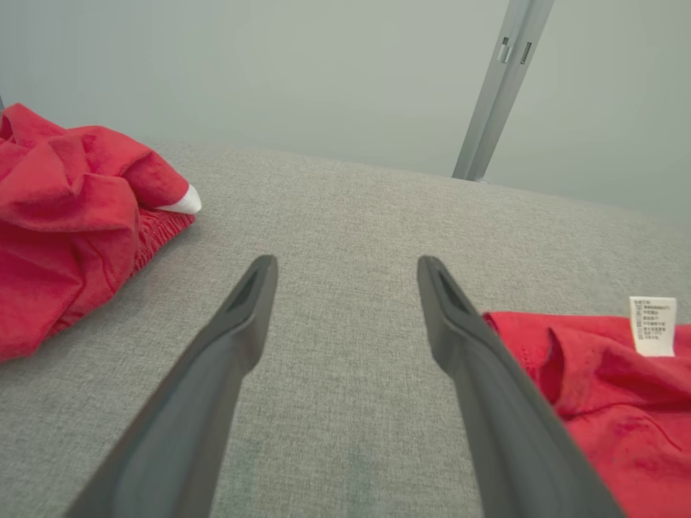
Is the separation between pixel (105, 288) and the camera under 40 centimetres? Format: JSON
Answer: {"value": true}
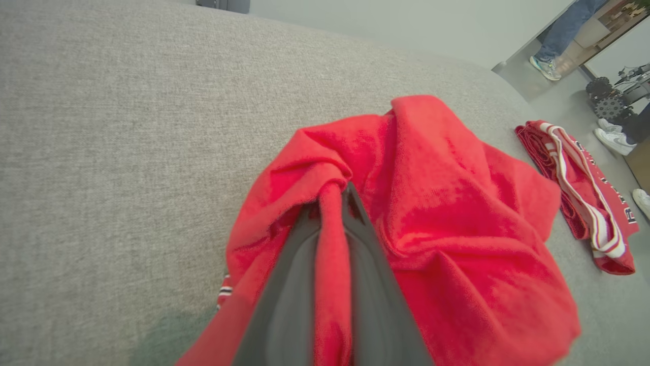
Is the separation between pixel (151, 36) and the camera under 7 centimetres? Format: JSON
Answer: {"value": false}
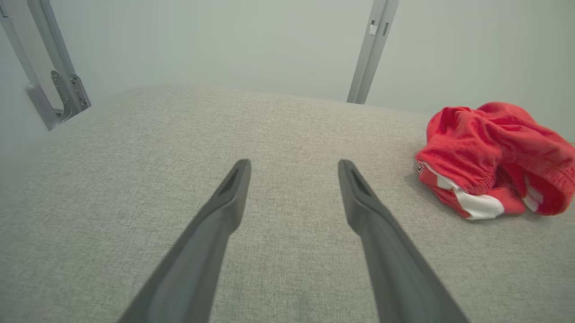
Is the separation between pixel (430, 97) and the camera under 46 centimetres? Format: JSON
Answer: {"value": false}
